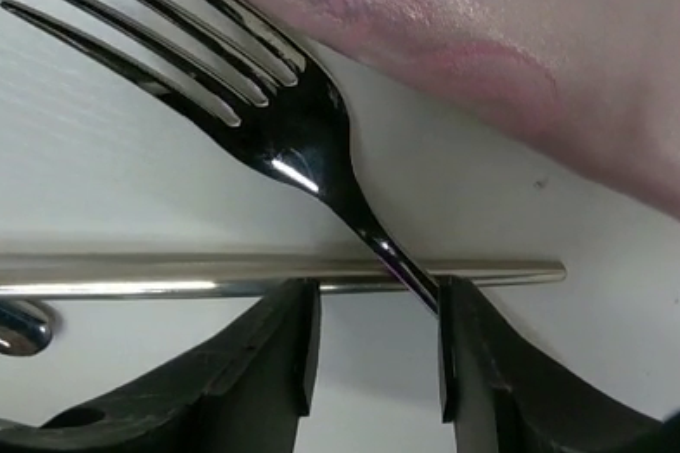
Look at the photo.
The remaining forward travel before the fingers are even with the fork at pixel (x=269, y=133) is 1.2 cm.
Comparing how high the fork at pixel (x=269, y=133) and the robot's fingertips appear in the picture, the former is higher.
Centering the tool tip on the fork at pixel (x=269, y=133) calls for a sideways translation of 2.0 cm to the left.
